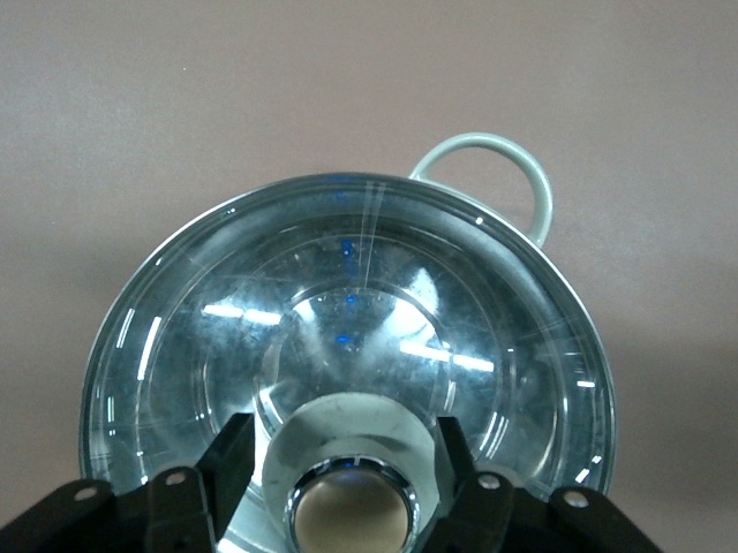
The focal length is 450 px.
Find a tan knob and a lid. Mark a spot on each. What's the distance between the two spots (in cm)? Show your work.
Tan knob: at (352, 512), depth ≈ 14.1 cm
Lid: at (347, 300), depth ≈ 25.4 cm
Offset in the image plane ≈ 6.3 cm
Depth offset = 25.4 - 14.1 = 11.3 cm
Distance = √(offset in the image plane² + depth offset²) = √(6.3² + 11.3²) = 12.9 cm
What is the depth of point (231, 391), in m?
0.241
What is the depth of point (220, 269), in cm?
20.7
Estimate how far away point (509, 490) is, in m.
0.111
